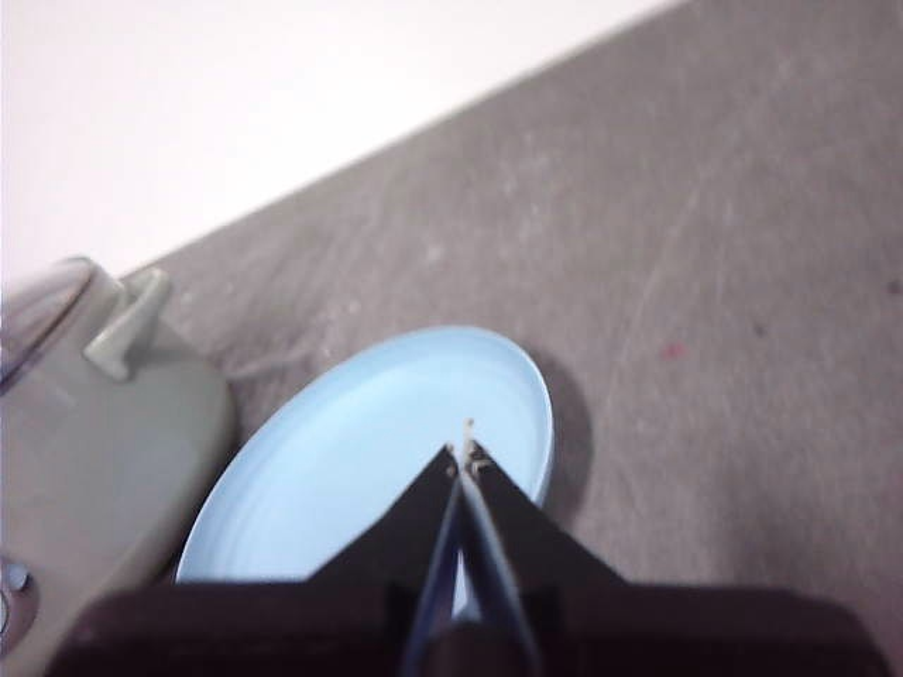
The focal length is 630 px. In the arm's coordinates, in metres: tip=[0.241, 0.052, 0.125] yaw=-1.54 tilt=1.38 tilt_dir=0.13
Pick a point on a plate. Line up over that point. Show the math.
Plate: pixel (368, 453)
Where the gripper would land: below the picture
Offset right in the picture ≈ -0.108 m
Offset up in the picture ≈ 0.149 m
Picture right, in the arm's axes = (cos(yaw), sin(yaw)) = (cos(-1.54), sin(-1.54)) = (0.031, -1.000)
Picture up, in the arm's axes = (-sin(yaw), cos(yaw)) = (1.000, 0.031)
Move = offset right · picture right + offset up · picture up = -0.108 · (0.031, -1.000) + 0.149 · (1.000, 0.031) = (0.146, 0.113) m
Target = tip + move = (0.241, 0.052) + (0.146, 0.113) = (0.387, 0.165) m
Length of the move = √(0.146² + 0.113²) = 0.185 m
Lined up already (within 0.02 m)? 0.185 ≥ 0.02, so no
